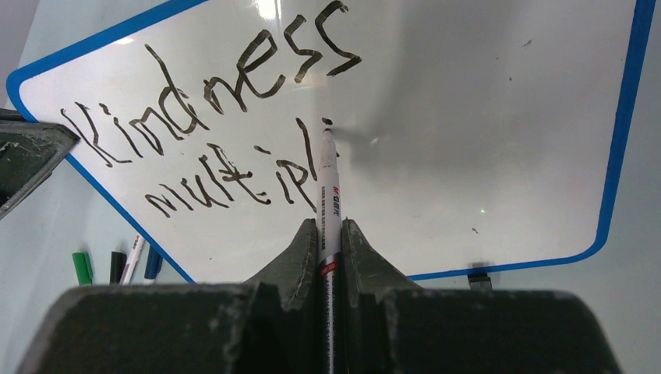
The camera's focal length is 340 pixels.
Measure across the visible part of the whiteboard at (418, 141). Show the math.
Physical span: about 28.3 cm
Edges: (82, 141), (625, 141)
Span in pixels = 625 - 82 = 543 px
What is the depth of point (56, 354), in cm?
3.1
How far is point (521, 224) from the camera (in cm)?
19.2
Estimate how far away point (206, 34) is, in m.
0.146
